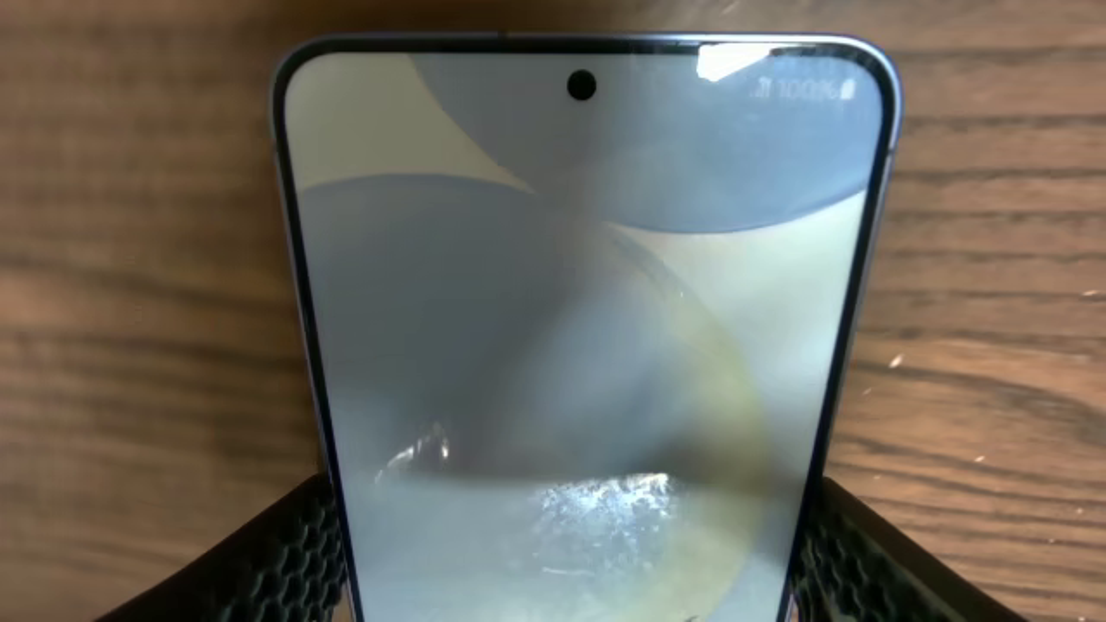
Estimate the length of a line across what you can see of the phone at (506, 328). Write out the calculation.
True size ≈ 7.4 cm
Opposite edges: (303, 328), (851, 328)
Size in pixels = 851 − 303 = 548 px
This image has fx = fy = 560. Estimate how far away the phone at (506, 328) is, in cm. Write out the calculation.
Depth = focal length × true size / size in pixels = 560 × 7.4 / 548 = 7.6 cm
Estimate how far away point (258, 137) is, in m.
0.075
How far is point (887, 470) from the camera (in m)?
0.095
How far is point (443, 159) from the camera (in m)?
0.068
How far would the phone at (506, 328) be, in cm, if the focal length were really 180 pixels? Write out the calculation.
Depth = focal length × true size / size in pixels = 180 × 7.4 / 548 = 2.4 cm
